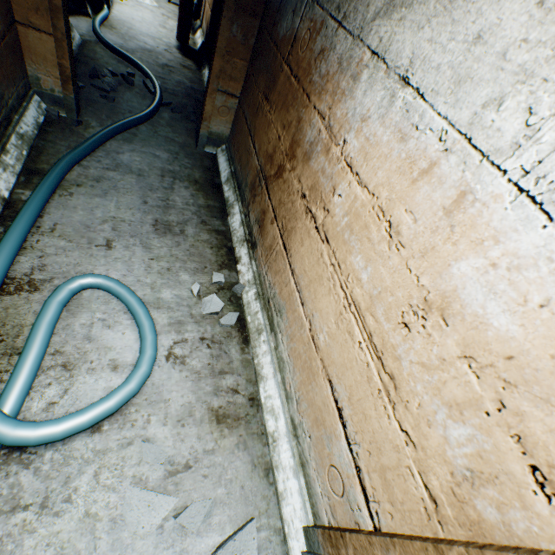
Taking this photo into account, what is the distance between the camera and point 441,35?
86 centimetres

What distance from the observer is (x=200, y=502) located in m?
1.30

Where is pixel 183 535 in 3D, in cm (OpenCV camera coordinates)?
(-42, 116, 125)

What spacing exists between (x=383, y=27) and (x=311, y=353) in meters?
1.41

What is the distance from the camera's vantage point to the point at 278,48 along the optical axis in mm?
1962

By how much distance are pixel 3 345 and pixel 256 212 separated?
169 cm

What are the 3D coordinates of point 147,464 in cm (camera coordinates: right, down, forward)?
(-63, 90, 134)

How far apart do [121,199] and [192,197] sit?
0.59m

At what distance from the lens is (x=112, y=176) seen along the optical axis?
2.36 metres

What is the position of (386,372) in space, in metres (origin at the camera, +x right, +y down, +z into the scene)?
(0.39, 0.34, 0.98)

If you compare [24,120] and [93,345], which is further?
[24,120]

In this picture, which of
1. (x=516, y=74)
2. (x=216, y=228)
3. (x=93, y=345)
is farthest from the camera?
(x=216, y=228)

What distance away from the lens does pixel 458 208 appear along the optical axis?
0.79 metres

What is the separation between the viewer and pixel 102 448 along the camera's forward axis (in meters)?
1.31

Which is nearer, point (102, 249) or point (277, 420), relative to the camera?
point (277, 420)

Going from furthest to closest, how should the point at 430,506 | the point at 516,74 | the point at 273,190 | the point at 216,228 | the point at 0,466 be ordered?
the point at 216,228
the point at 273,190
the point at 0,466
the point at 430,506
the point at 516,74

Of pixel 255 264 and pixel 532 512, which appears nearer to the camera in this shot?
pixel 532 512

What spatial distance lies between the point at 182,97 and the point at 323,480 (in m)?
4.35

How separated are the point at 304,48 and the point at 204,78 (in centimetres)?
335

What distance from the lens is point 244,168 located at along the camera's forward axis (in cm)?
250

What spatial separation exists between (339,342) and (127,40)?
5313 millimetres

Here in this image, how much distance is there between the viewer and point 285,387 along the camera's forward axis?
1631mm

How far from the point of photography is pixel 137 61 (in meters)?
3.58
